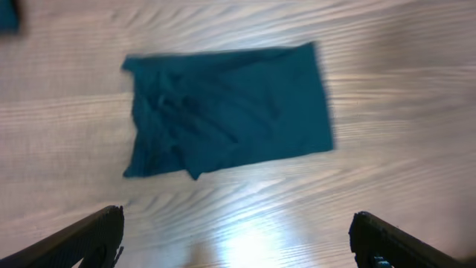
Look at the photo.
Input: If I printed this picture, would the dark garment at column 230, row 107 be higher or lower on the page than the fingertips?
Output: higher
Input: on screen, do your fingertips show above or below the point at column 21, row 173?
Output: below
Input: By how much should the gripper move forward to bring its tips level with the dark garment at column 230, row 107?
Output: 28.6 centimetres
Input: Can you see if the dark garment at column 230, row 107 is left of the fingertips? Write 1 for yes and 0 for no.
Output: 1
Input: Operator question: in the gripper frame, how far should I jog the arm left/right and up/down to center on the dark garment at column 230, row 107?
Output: left: 1.2 centimetres / down: 5.6 centimetres
